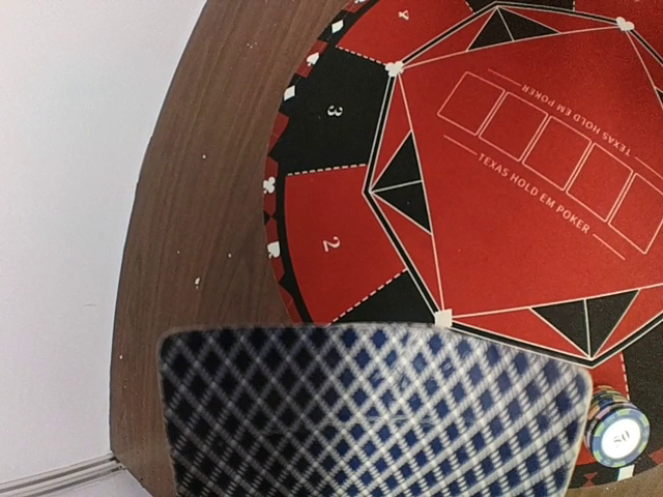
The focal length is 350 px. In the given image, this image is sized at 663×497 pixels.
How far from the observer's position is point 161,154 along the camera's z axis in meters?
0.40

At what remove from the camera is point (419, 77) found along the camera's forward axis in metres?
0.25

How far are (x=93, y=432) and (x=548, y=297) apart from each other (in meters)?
0.66

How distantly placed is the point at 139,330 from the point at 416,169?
1.271ft

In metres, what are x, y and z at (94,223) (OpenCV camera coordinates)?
(-0.333, -0.048, 0.388)

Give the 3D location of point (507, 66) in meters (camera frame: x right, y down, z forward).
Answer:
(0.128, -0.148, 0.220)

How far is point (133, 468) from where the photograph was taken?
1.350 feet

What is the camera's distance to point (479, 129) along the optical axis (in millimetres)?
230

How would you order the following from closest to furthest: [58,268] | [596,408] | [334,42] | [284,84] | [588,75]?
[596,408] < [588,75] < [334,42] < [284,84] < [58,268]

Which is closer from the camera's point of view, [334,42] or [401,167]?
[401,167]

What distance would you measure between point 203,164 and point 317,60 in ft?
0.55

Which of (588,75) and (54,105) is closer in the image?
(588,75)

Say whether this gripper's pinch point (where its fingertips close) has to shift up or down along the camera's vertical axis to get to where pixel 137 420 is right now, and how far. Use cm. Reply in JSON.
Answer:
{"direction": "down", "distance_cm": 17.8}

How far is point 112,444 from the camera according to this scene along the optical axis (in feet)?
1.45

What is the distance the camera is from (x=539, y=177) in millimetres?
210

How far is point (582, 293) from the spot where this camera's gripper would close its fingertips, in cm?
19.0

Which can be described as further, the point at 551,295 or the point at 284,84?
the point at 284,84

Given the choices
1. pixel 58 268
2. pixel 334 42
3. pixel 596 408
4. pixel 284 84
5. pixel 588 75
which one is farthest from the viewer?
pixel 58 268

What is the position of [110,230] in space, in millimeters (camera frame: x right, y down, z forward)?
(-321, -39, 411)

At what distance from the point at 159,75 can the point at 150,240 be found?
0.775 ft

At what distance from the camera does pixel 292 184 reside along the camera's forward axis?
0.30m

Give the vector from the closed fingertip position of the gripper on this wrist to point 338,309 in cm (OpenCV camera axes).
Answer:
(-0.4, -1.3, 17.7)

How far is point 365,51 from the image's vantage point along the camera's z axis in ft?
0.90

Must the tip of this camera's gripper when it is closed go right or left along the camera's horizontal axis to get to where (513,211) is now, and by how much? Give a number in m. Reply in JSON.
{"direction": "right", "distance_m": 0.117}

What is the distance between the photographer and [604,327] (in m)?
0.18

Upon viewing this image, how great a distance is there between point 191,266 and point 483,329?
29.4cm

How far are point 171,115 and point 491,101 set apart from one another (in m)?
0.39
